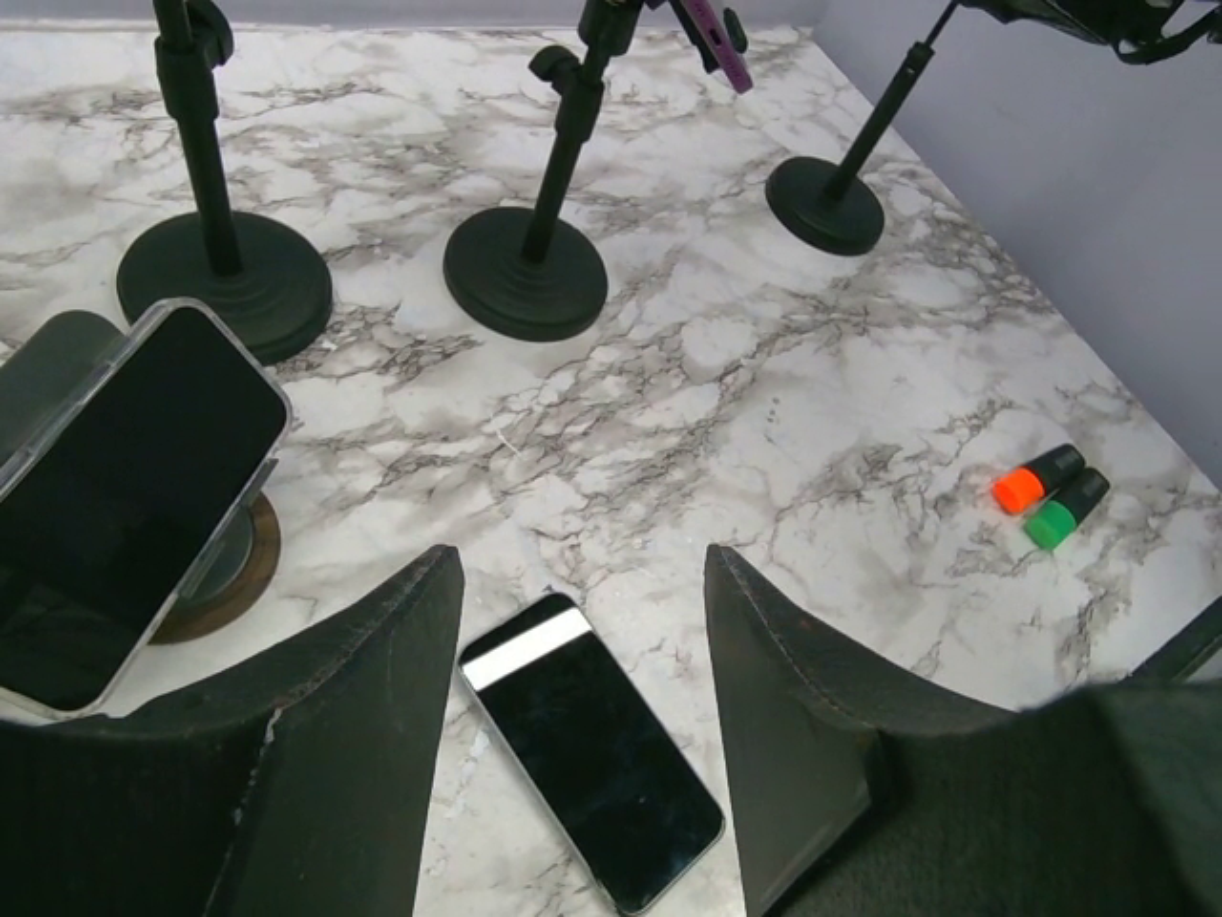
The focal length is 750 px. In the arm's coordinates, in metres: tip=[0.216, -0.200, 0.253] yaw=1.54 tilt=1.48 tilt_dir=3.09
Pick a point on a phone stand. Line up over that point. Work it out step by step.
Phone stand: pixel (69, 348)
Spot straight below the gripper: (439, 794)
Gap right in the picture ≈ -0.158 m
Gap up in the picture ≈ 0.111 m
Picture right, in the arm's axes = (cos(yaw), sin(yaw)) = (cos(1.54), sin(1.54)) = (0.031, 1.000)
Picture up, in the arm's axes = (-sin(yaw), cos(yaw)) = (-1.000, 0.031)
Move = gap right × picture right + gap up × picture up = -0.158 × (0.031, 1.000) + 0.111 × (-1.000, 0.031) = (-0.116, -0.155) m
Goal = tip + move = (0.216, -0.200) + (-0.116, -0.155) = (0.100, -0.355) m
Distance to move = √((-0.116)² + (-0.155)²) = 0.194 m
Lined up before the move (within 0.02 m)? 0.194 ≥ 0.02, so no
